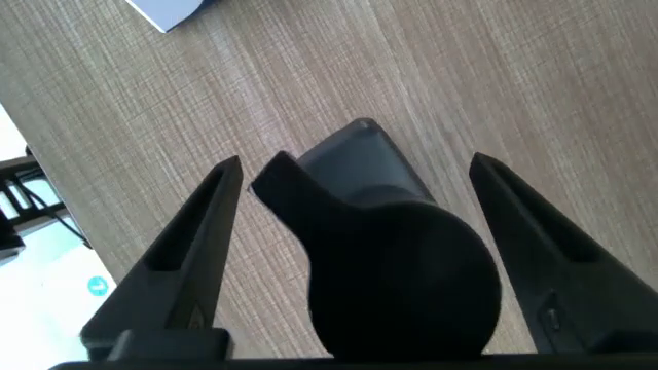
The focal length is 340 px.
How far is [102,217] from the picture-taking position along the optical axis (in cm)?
19.0

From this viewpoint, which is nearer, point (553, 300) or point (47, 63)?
point (553, 300)

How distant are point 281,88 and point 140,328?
14.1 cm

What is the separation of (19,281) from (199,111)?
1.049 meters

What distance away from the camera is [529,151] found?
0.181m

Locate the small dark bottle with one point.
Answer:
(396, 278)

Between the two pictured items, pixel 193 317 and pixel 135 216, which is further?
pixel 135 216

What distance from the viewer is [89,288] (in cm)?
84.9

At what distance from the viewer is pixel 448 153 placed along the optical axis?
182 mm

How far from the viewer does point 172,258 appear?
0.269ft

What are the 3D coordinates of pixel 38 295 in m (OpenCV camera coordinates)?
(-0.757, 0.292, 0.873)

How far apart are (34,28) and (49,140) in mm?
59

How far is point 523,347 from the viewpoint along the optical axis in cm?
19.2

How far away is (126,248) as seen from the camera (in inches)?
7.58

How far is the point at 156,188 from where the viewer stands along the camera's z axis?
18.7cm

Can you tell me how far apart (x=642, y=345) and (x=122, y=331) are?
9.7 cm

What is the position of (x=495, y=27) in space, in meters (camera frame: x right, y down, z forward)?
(0.087, -0.082, 0.174)
